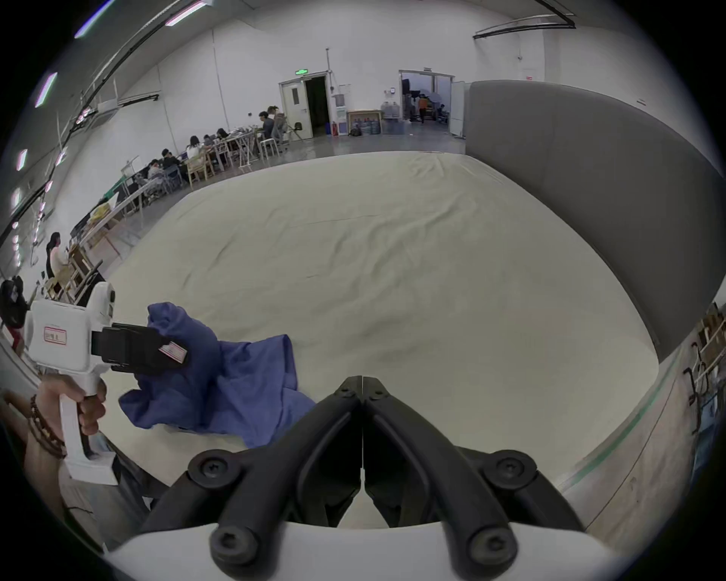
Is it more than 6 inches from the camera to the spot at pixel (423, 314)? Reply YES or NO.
YES
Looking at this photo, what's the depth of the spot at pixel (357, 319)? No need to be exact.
about 13 inches
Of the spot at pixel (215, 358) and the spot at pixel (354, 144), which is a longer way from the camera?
the spot at pixel (354, 144)
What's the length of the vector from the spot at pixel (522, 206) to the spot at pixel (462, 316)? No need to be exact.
about 23 inches
